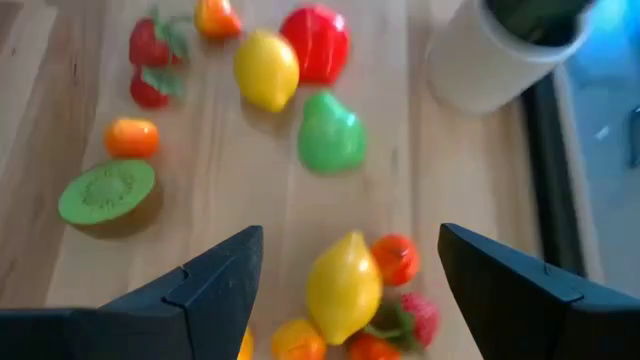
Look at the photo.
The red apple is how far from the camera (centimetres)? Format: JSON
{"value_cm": 23.1}

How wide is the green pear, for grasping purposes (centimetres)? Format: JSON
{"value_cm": 4.7}

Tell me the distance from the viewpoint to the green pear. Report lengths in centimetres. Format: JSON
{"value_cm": 21.8}

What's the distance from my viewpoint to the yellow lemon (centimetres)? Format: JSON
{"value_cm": 17.7}

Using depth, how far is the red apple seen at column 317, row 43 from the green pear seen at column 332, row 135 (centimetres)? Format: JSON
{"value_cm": 7.0}

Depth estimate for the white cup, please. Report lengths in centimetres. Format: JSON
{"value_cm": 19.2}

